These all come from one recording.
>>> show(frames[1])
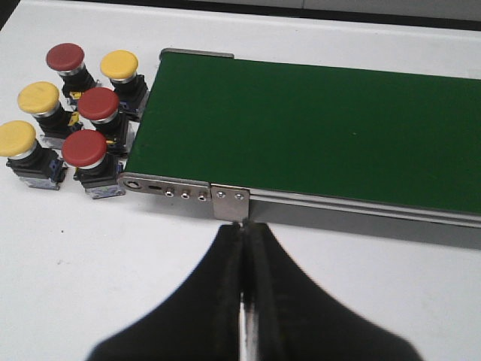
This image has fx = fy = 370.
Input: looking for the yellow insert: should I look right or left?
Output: Left
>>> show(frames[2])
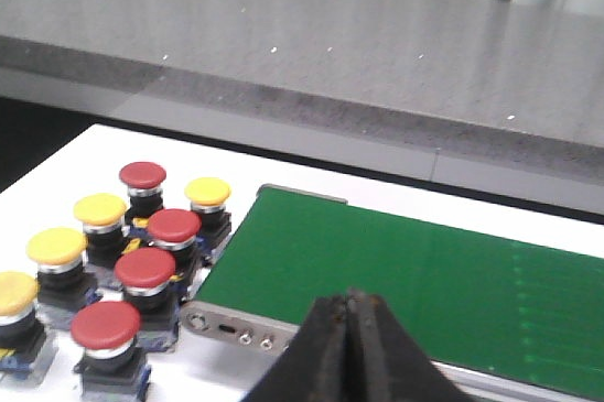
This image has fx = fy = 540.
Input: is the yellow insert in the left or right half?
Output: Left
